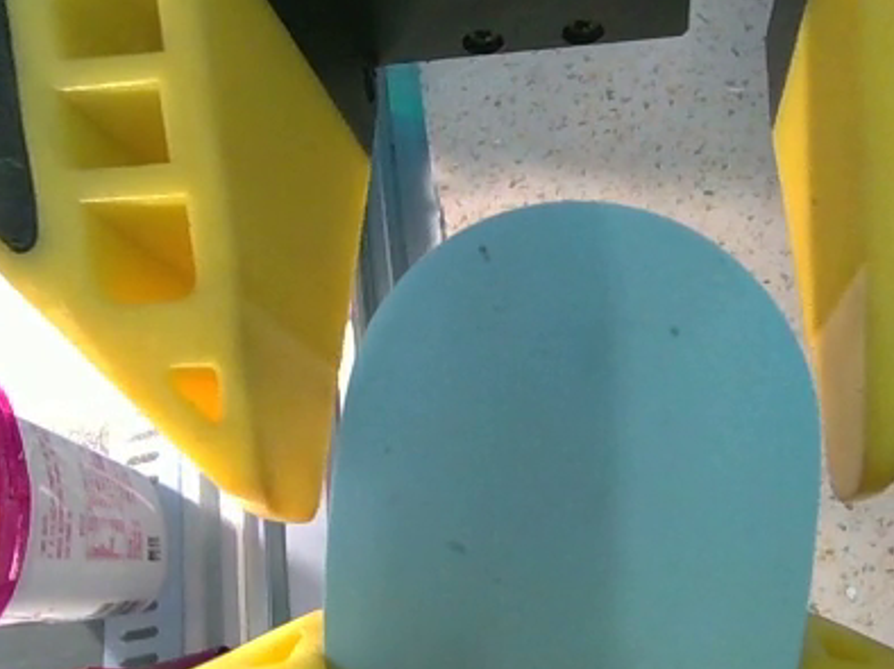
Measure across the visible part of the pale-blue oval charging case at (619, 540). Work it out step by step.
Real size ≈ 3.9 cm
Opposite edges: (330, 530), (813, 547)
Apparent size = sqrt((813 - 330)^2 + (547 - 530)^2) = 483 px
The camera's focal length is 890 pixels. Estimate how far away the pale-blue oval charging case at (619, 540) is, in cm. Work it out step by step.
Depth = focal length * real size / apparent size = 890 * 3.9 / 483 = 7.2 cm
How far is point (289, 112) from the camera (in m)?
0.102
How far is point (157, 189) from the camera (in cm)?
8.4
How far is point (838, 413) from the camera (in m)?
0.089
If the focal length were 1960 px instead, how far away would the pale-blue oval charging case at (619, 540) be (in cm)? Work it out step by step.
Depth = focal length * real size / apparent size = 1960 * 3.9 / 483 = 15.8 cm
